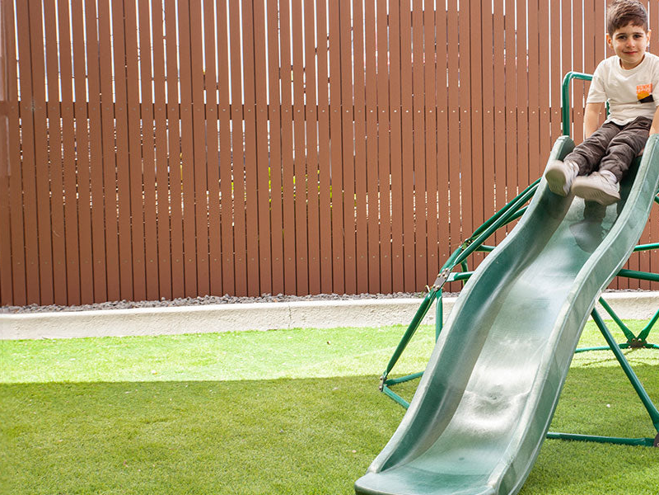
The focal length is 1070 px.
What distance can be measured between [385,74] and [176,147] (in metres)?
1.72

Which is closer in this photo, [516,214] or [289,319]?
[516,214]

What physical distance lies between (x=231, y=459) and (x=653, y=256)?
5639 mm

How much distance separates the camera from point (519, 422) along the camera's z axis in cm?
358

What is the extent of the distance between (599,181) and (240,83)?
447 cm

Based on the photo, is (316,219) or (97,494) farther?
(316,219)

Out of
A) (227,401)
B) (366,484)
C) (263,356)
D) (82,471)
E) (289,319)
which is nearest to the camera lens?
(366,484)

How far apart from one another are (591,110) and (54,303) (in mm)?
4924

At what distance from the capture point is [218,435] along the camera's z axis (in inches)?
179

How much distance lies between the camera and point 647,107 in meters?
5.23

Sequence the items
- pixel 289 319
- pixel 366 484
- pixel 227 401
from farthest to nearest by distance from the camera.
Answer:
pixel 289 319, pixel 227 401, pixel 366 484

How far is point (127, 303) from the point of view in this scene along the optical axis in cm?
875

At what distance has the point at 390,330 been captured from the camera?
25.1 feet

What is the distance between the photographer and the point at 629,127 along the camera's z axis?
524cm

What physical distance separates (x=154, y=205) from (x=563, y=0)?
3.63 m

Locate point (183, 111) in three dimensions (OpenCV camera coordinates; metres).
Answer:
(-1.09, -1.05, 8.64)

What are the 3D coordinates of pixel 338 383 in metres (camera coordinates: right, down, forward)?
(0.06, 0.70, 5.62)

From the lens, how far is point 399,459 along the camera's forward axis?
3.71m

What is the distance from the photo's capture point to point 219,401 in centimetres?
522

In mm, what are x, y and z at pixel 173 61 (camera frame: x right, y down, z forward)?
(-1162, -1432, 8634)

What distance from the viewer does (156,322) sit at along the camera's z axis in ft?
25.8

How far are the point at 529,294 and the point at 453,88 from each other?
14.8ft

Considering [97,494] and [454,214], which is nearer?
[97,494]
